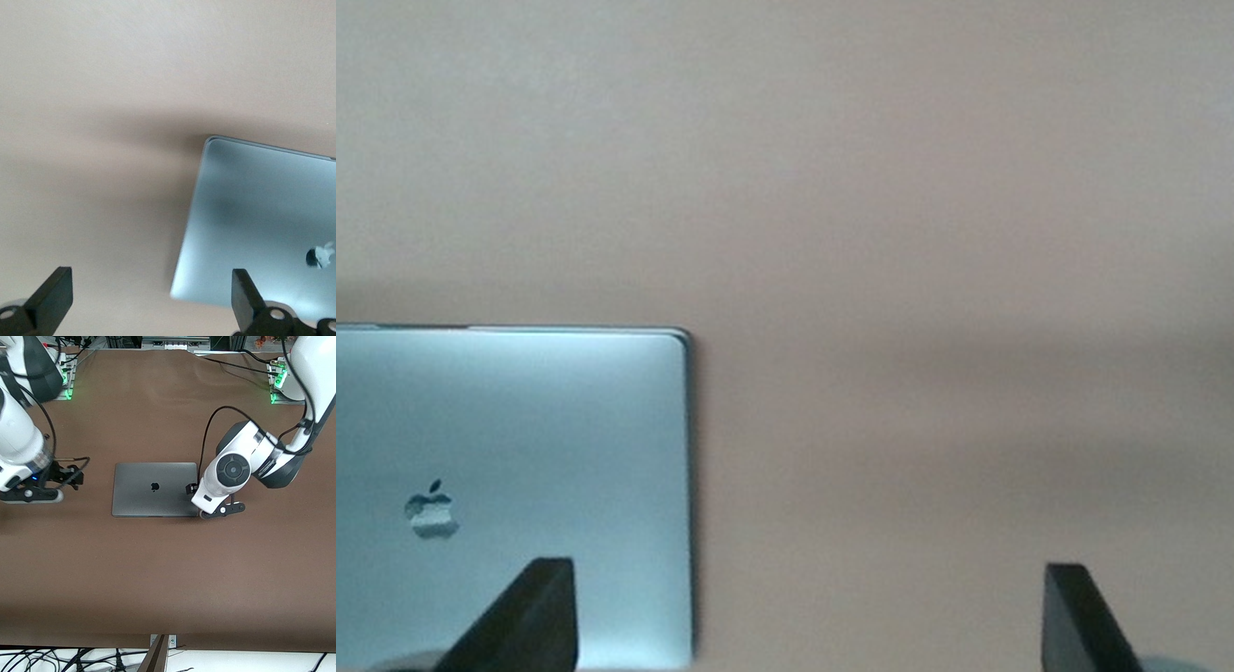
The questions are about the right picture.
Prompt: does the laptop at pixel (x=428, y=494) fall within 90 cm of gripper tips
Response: Yes.

